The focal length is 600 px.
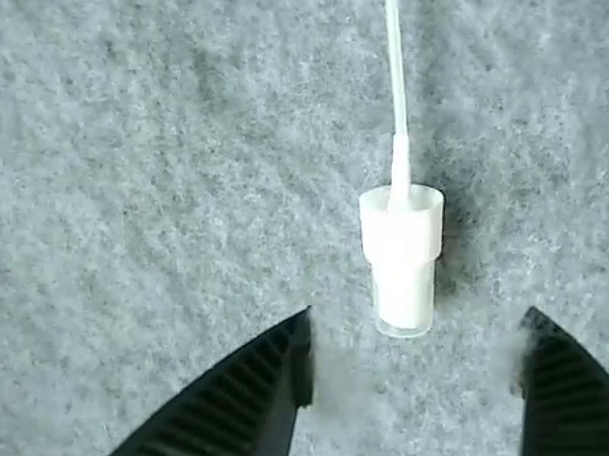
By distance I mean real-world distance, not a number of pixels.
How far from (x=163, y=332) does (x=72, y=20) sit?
0.103m

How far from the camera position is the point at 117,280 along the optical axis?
0.205m

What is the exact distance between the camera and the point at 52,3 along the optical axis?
170 mm

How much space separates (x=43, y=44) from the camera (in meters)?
0.176

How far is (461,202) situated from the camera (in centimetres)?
17.1

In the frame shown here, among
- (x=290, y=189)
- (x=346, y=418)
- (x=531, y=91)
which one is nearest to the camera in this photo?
(x=531, y=91)

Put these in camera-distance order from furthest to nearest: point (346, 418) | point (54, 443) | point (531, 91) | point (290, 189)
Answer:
1. point (54, 443)
2. point (346, 418)
3. point (290, 189)
4. point (531, 91)

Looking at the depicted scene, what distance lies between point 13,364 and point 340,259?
0.439 ft

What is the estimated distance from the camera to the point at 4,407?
0.241m

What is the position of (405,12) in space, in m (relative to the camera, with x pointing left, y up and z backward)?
(-0.026, 0.055, -0.153)

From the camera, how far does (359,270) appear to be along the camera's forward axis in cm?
18.6

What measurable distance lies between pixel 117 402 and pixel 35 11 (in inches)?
5.43

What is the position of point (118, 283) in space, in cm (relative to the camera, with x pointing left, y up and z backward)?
(6.2, -1.9, -20.6)

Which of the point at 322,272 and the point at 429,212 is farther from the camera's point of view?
the point at 322,272

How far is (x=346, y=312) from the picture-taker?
0.634 feet

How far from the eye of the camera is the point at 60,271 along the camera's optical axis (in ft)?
0.683

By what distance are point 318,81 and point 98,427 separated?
0.161 meters

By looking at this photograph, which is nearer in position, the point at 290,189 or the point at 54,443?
the point at 290,189

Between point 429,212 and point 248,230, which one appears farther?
point 248,230

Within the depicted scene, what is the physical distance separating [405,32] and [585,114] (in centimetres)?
5.2

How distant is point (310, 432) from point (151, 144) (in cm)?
11.6

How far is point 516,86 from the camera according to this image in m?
0.155

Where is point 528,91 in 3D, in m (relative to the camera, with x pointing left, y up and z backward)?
(-0.059, 0.036, -0.155)
